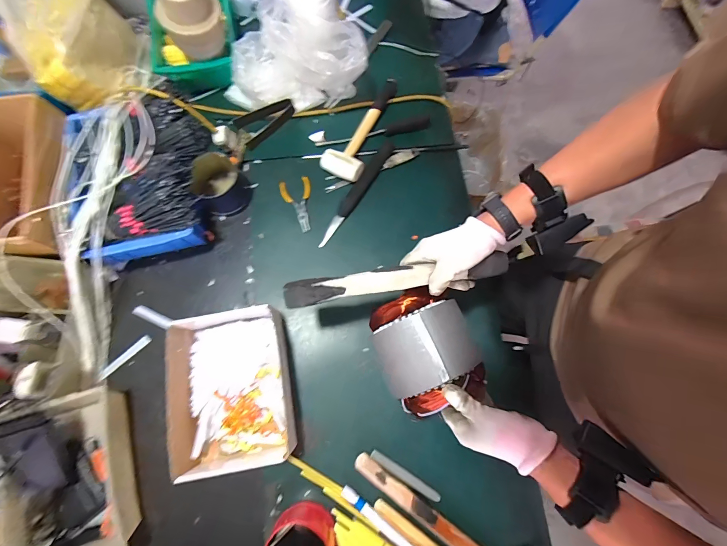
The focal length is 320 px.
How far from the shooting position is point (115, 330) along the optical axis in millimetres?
607

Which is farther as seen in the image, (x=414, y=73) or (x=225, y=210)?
(x=414, y=73)

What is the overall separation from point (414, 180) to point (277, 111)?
1.093 ft

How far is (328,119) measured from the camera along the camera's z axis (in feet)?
2.422

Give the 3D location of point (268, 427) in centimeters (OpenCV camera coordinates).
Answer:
(-16.3, 26.7, 56.2)

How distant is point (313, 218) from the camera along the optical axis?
66.9 cm

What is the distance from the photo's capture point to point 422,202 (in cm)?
68.9

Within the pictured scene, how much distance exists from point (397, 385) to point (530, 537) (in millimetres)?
355

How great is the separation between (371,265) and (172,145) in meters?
0.415

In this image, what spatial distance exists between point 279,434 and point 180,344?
0.748 ft

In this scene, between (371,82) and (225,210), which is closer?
(225,210)

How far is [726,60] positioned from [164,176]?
69.2 centimetres

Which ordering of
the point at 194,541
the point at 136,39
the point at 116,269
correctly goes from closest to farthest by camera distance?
1. the point at 194,541
2. the point at 116,269
3. the point at 136,39

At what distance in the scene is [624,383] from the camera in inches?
12.41

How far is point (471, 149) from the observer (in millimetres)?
1188

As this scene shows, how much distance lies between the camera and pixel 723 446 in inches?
8.31

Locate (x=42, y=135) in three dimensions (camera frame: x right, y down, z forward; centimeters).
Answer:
(-58.2, -25.0, 58.8)

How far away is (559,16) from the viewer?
3.753 feet

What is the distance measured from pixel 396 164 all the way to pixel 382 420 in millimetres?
509

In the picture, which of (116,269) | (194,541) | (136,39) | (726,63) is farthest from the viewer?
(136,39)

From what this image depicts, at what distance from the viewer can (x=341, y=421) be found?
57.2 centimetres

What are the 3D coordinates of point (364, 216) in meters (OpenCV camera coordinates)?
(0.002, -0.117, 0.674)

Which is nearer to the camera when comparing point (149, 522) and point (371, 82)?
point (149, 522)
